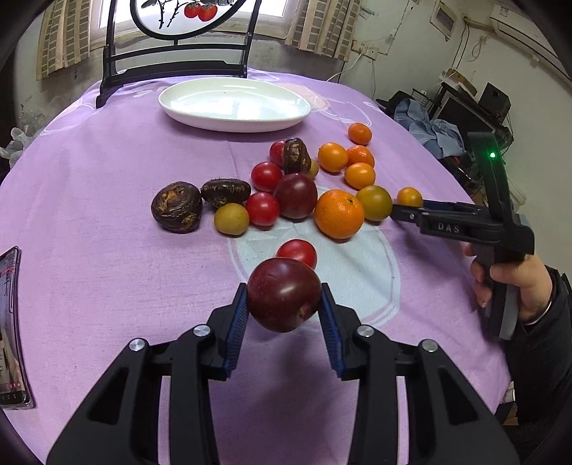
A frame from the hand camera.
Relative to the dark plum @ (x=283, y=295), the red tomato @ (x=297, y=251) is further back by 5 cm.
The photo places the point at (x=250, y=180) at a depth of 22 cm.
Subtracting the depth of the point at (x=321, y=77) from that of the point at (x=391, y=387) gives -96 cm.
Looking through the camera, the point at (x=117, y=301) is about 12 cm away.
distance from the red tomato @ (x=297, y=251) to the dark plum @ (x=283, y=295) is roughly 5 cm
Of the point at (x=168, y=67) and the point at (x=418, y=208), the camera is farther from the point at (x=168, y=67).
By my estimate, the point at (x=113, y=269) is 13 cm from the camera.
